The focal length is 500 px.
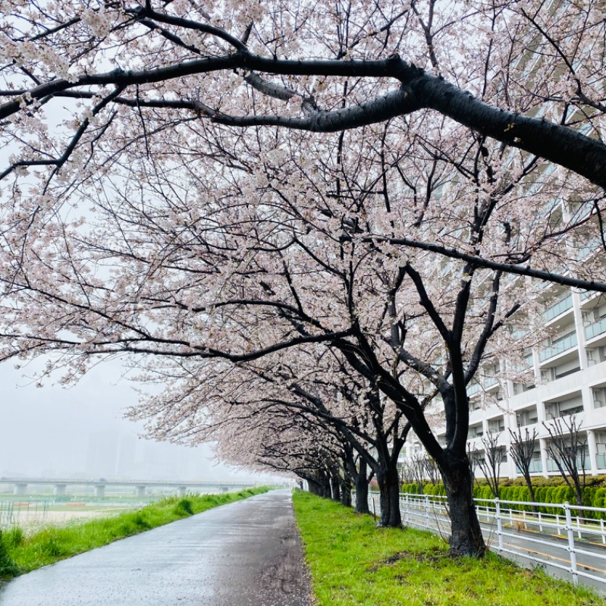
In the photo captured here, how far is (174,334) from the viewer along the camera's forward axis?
9139mm

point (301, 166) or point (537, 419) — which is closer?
point (301, 166)

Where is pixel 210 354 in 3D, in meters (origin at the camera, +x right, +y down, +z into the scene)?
(-1.41, 0.78, 7.65)

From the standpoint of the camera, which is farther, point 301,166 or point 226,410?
point 226,410

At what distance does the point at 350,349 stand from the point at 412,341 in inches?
276

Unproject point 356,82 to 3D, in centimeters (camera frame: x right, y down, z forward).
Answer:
(69, -282, 642)

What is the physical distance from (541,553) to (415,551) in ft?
15.6

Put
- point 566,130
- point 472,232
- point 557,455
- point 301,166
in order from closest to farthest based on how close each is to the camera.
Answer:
1. point 566,130
2. point 301,166
3. point 472,232
4. point 557,455

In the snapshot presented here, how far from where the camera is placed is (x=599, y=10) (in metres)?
5.27

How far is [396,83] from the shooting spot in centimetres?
698

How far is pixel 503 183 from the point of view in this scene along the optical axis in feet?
27.4

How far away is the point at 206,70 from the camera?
3.55 m

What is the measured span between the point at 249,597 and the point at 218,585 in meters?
1.06

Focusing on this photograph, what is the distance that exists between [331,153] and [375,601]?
5.88 metres

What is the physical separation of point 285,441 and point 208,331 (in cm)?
1620

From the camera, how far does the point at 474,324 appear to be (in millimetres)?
12488

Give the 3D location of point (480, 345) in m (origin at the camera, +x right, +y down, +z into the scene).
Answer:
(3.14, 0.75, 8.92)

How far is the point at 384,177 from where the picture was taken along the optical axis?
23.3ft

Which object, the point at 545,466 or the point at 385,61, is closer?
the point at 385,61

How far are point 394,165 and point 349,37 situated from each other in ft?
6.35

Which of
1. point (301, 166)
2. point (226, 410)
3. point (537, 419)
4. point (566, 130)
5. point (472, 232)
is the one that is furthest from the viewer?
point (537, 419)

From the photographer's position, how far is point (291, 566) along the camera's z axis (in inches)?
369

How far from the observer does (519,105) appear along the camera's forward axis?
23.8ft
